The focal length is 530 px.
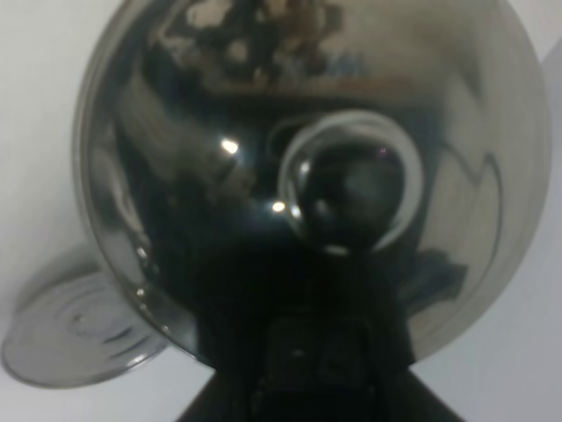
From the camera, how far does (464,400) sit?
36.6 cm

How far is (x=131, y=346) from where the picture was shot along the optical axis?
0.296 m

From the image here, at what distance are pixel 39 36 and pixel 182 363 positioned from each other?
9.61 inches

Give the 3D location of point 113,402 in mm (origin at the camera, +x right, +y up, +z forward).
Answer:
(-108, -123, 349)

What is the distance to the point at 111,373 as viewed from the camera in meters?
0.298

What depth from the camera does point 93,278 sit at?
0.248m

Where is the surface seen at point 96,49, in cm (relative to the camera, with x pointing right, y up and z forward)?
(-6.1, 5.5, 17.8)

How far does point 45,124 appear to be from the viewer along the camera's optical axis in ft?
0.638

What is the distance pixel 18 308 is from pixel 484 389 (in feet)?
0.953

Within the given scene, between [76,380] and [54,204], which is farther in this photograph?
[76,380]

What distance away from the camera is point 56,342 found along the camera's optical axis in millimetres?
265

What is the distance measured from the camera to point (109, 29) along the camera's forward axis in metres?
0.174

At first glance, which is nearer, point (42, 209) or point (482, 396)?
point (42, 209)

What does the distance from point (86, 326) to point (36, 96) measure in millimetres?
129

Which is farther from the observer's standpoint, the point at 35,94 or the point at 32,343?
the point at 32,343

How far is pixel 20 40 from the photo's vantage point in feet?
0.561

